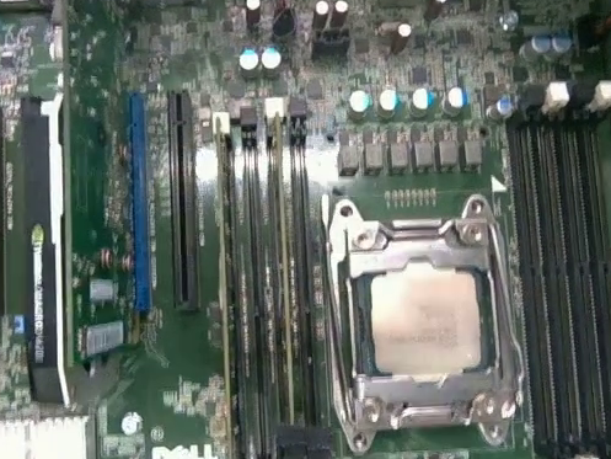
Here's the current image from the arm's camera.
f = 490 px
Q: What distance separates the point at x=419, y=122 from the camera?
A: 0.216 meters
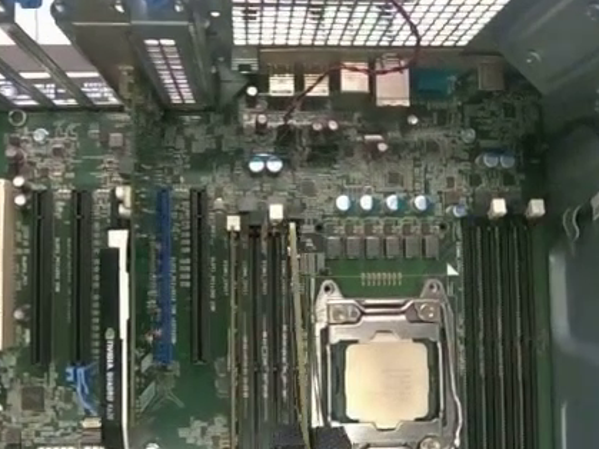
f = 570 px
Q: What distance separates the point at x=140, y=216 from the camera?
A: 0.233 meters
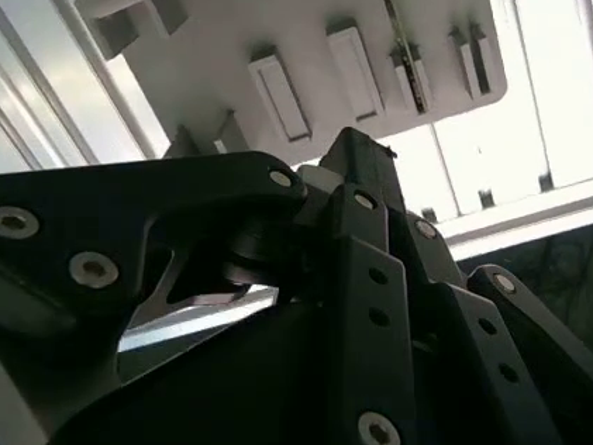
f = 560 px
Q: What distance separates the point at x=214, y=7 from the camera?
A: 0.305 meters
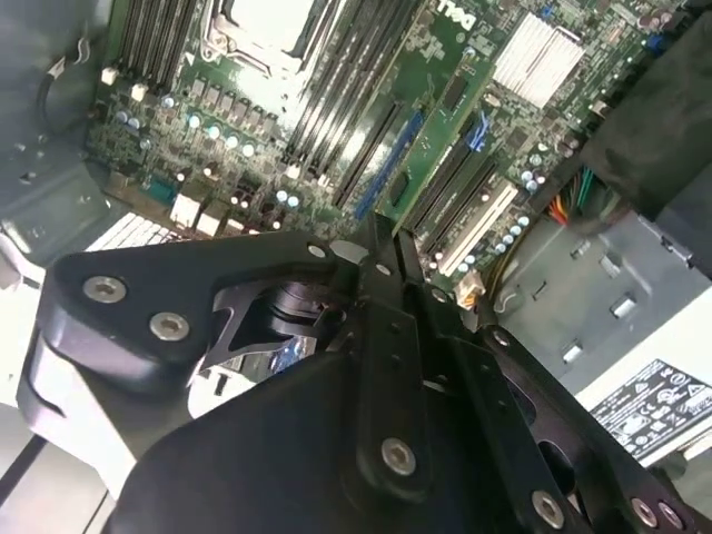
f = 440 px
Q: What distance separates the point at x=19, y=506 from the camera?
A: 1.350 meters
